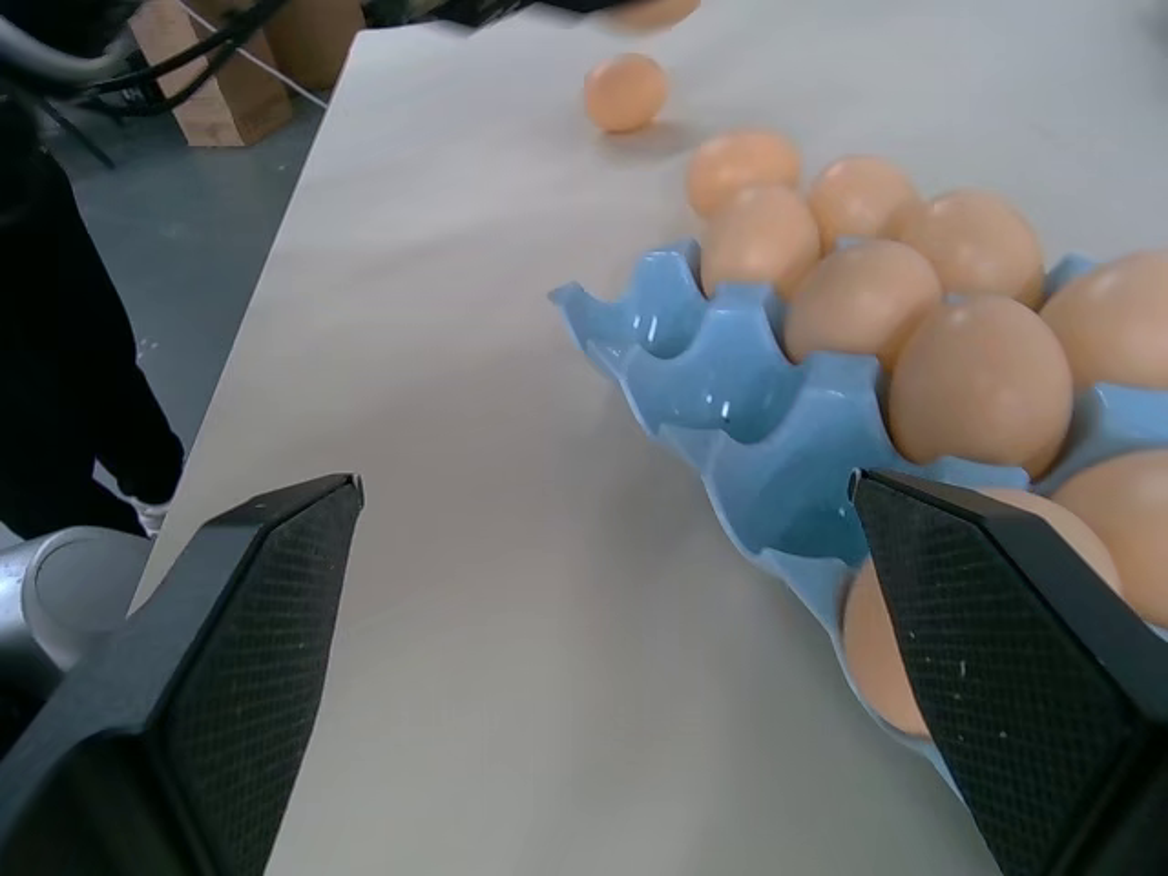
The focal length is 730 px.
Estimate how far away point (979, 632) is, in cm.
7.3
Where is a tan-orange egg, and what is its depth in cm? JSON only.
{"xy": [743, 159], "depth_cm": 30.3}
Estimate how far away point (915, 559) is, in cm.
8.7
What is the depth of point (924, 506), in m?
0.086
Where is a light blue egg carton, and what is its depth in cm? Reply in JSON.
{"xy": [776, 433], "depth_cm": 17.3}
